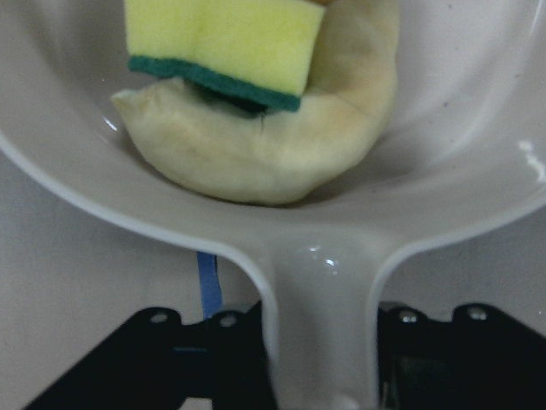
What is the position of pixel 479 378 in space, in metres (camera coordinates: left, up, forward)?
(-0.048, -0.040, 0.092)

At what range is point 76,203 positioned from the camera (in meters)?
0.13

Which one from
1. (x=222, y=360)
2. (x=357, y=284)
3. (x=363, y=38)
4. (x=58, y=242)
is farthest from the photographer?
(x=58, y=242)

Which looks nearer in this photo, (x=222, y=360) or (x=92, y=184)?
(x=222, y=360)

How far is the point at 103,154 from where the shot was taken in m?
0.15

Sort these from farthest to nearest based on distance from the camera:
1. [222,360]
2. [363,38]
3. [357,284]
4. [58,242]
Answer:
1. [58,242]
2. [363,38]
3. [357,284]
4. [222,360]

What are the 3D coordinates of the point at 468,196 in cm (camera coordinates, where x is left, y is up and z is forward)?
(-7.2, 0.3, 14.7)

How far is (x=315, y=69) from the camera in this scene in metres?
0.14

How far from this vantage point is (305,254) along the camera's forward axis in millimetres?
128

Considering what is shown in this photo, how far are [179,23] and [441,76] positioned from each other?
4.49 inches

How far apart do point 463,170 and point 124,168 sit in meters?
0.13

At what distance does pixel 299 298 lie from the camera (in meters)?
0.12

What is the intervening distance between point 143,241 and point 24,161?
0.07 metres

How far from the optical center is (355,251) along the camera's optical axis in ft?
0.42

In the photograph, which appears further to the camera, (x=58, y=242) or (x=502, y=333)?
(x=58, y=242)

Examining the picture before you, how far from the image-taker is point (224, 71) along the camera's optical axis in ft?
0.42

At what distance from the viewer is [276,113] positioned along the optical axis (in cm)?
13.8

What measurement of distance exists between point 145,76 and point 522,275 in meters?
0.20

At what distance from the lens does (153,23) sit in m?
0.13

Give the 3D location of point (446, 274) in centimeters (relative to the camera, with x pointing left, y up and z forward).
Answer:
(-8.3, -3.4, 19.2)

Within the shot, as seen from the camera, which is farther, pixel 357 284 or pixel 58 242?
pixel 58 242

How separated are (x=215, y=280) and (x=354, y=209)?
0.242 ft

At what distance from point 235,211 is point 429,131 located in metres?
0.09
